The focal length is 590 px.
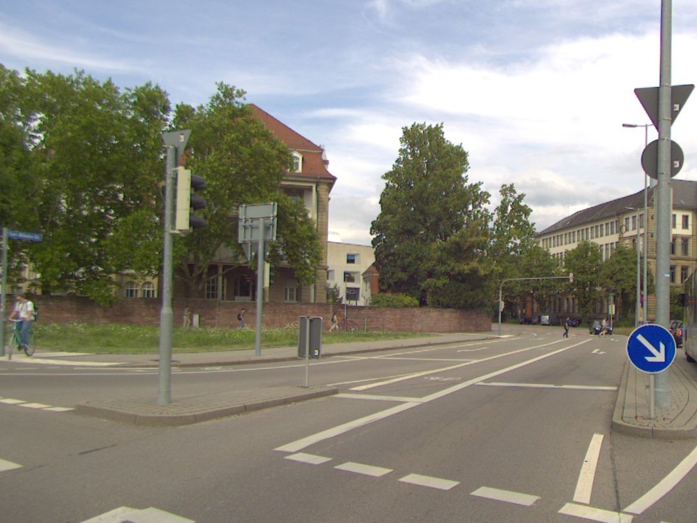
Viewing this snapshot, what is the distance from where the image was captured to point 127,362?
16304 millimetres

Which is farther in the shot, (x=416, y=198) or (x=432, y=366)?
(x=416, y=198)

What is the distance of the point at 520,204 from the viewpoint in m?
61.7

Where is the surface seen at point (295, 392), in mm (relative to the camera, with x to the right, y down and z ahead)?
(-855, 2087, 9740)

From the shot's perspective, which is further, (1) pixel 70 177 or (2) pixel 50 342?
(1) pixel 70 177

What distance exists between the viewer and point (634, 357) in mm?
6994

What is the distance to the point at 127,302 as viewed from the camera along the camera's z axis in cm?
4841

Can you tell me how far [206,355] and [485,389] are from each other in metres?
10.4

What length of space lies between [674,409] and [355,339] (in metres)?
21.7

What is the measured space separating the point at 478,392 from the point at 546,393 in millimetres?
1179

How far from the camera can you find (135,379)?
39.6ft

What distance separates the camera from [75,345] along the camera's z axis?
19.4 m

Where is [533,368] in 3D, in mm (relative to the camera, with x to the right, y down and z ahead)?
(4628, 2573, 14180)

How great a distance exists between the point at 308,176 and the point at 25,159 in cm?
2939

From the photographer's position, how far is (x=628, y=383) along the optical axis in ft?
32.7

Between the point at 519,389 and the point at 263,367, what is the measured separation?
7312mm

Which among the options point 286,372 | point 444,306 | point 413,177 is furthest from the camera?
point 413,177

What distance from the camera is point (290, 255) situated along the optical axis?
5147 cm

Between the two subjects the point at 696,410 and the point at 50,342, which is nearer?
the point at 696,410

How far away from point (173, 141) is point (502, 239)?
54.8 meters

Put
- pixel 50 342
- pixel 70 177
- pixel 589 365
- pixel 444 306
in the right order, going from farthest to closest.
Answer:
pixel 444 306, pixel 70 177, pixel 50 342, pixel 589 365

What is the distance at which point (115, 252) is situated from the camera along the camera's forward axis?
4807 centimetres

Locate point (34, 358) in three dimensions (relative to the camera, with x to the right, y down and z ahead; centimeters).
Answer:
(-813, 246, 1627)
